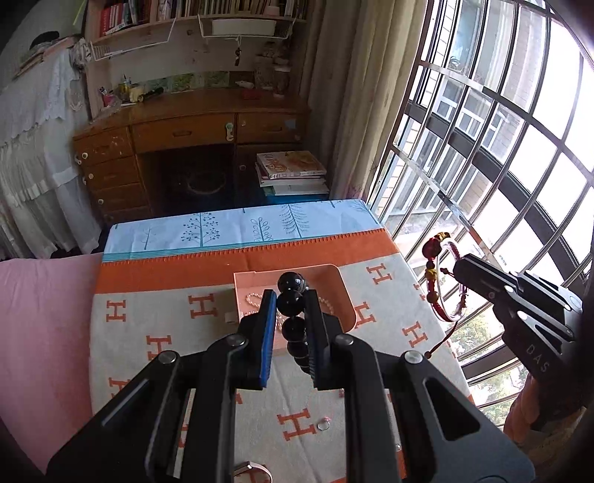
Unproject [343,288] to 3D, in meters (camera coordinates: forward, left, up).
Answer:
(0.366, -0.088, -0.091)

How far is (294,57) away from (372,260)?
127.5cm

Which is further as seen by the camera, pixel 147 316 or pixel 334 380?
pixel 147 316

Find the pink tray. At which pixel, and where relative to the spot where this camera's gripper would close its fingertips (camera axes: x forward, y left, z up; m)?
[340, 287], offset (0.244, -0.084, -0.057)

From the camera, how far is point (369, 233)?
52.8 centimetres

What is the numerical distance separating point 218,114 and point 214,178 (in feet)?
1.561

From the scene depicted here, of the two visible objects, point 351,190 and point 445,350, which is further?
point 351,190

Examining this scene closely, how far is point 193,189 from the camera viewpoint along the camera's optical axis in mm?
1234

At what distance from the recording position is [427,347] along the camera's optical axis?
34.0 centimetres

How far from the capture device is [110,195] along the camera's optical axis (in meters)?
0.941

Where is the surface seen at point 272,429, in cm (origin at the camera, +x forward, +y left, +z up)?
(23.3, 2.6, -27.4)

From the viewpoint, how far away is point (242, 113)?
0.901m

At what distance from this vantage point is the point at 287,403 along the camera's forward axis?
264 millimetres

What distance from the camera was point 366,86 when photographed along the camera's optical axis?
0.581 metres

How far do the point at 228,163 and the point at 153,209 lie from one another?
0.504m

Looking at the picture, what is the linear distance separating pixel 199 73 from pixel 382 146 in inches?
48.45

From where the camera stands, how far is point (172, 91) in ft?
3.615

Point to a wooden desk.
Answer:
[192,149]

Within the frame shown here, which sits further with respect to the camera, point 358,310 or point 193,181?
point 193,181

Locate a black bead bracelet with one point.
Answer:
(291, 297)

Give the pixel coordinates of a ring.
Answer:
[323, 426]
